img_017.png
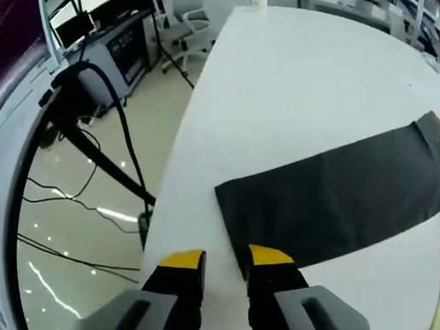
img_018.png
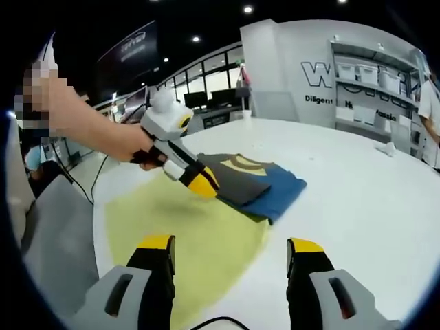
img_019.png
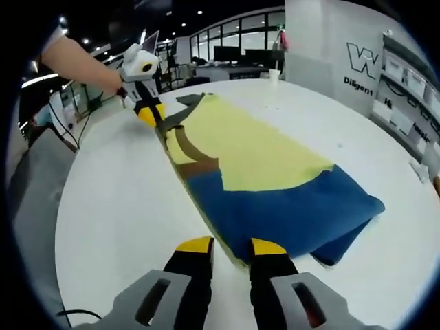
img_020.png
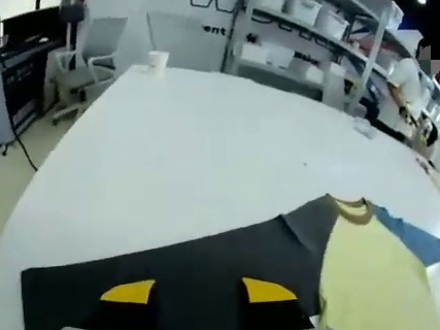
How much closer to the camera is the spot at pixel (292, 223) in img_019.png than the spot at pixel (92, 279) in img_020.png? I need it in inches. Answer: 1.3 inches
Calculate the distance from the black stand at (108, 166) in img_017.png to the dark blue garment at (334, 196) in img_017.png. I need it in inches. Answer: 18.7 inches
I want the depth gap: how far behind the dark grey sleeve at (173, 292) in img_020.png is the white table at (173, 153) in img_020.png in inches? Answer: 7.0 inches
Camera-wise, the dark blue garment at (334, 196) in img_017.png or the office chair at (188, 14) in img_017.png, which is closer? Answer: the dark blue garment
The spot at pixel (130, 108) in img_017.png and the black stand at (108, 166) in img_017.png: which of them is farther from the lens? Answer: the spot at pixel (130, 108) in img_017.png
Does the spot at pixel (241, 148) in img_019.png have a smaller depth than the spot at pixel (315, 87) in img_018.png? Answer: yep
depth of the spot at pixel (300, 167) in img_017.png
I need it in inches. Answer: 6.5 inches
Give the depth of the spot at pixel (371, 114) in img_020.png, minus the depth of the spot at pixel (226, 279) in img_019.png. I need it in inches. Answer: 82.7 inches
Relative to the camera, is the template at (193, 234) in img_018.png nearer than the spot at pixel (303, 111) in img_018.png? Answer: yep
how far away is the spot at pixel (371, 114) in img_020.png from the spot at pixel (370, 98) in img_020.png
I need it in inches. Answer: 35.7 inches
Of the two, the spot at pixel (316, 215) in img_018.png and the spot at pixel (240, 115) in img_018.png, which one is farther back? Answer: the spot at pixel (240, 115) in img_018.png
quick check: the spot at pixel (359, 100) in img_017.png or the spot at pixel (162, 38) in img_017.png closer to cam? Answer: the spot at pixel (359, 100) in img_017.png
